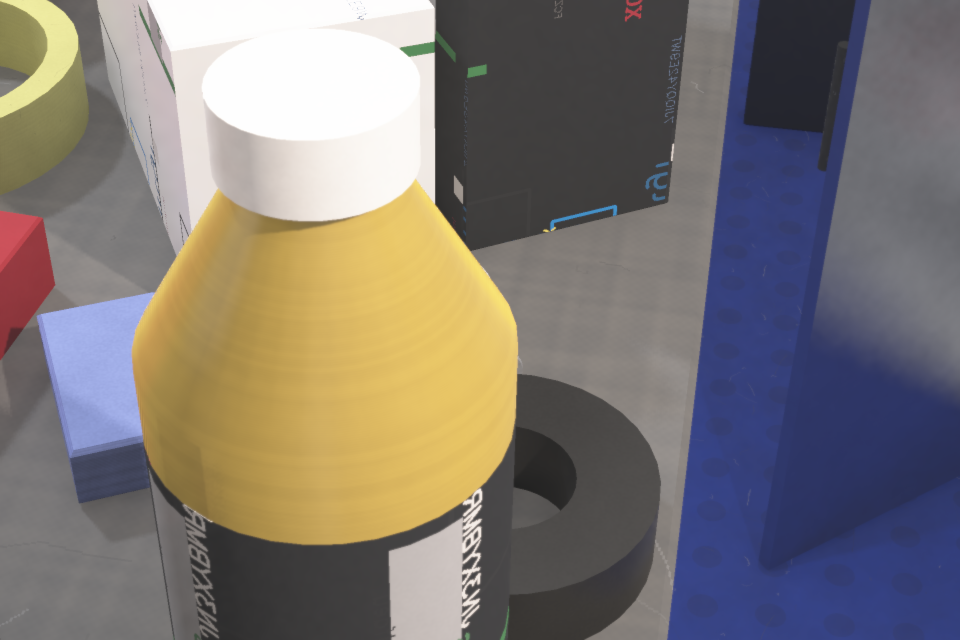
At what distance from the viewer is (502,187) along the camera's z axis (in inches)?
17.39

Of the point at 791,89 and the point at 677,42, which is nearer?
the point at 677,42

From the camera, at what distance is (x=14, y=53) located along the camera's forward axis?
0.519 meters

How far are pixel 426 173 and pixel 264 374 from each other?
0.195m

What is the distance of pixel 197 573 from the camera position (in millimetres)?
258

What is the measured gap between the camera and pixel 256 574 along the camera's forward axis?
24.9 centimetres

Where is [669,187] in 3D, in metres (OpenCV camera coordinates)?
(0.054, -0.037, 0.467)

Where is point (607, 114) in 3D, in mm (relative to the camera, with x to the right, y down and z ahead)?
(34, -55, 442)

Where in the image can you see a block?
(97, 394)

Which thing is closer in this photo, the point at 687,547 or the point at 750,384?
the point at 687,547

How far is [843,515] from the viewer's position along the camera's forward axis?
147.7 centimetres

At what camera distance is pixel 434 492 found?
24.4 centimetres

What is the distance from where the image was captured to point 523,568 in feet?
1.100

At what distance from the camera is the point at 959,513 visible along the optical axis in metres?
1.521

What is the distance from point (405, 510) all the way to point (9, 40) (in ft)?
1.074

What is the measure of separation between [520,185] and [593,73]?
36 mm

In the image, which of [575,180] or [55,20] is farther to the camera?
[55,20]

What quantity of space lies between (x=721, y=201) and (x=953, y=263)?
583mm
